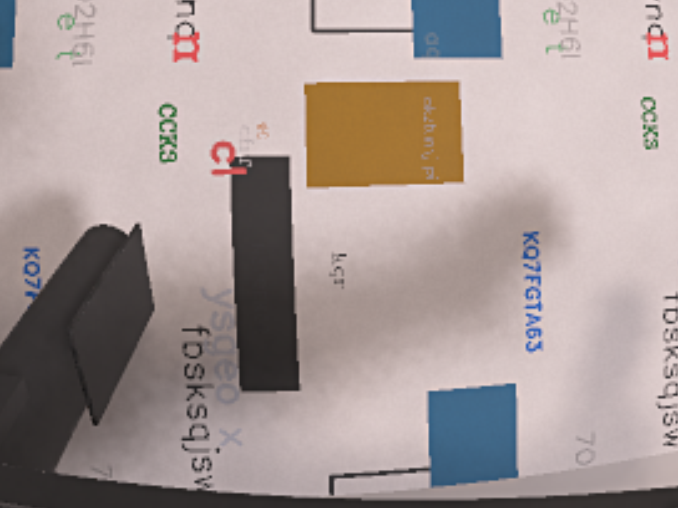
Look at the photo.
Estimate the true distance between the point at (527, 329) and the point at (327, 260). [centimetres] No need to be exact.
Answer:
Around 5 centimetres.
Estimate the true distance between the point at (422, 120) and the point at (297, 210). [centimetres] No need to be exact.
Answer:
Around 4 centimetres.
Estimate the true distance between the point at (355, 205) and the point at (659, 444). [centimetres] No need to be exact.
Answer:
Around 10 centimetres.
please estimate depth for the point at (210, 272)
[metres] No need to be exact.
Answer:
The point at (210, 272) sits about 0.17 metres away.
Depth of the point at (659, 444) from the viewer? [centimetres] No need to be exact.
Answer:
Looks like 18 centimetres.
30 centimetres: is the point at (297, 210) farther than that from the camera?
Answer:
no
